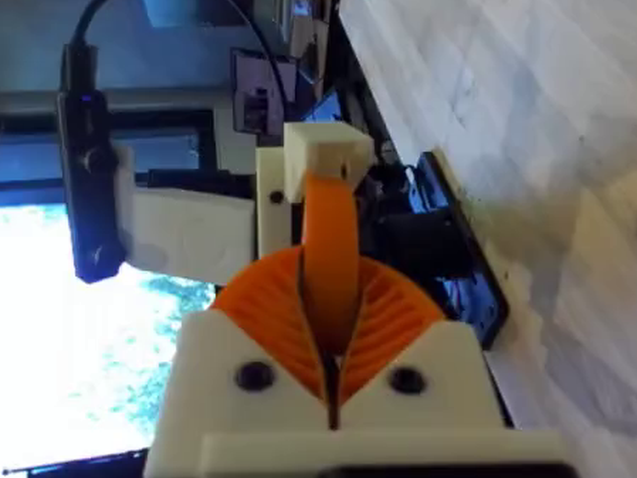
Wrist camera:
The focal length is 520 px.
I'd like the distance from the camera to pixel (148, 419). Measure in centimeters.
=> 260.9 centimeters.
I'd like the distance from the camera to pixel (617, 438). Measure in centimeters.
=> 30.2 centimeters.
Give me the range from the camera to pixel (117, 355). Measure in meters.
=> 2.745 meters.
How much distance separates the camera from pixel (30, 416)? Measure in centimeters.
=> 249.9 centimeters.
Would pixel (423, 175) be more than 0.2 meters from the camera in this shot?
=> Yes.
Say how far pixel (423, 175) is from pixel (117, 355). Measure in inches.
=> 102.1 inches.
